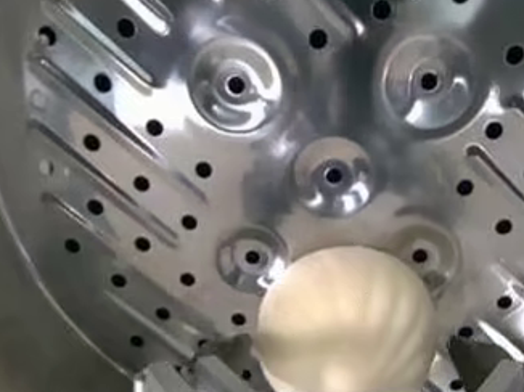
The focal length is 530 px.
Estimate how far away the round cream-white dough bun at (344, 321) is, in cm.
24.3
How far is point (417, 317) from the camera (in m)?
0.212
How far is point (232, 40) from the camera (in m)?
0.193
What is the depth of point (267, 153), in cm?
21.1
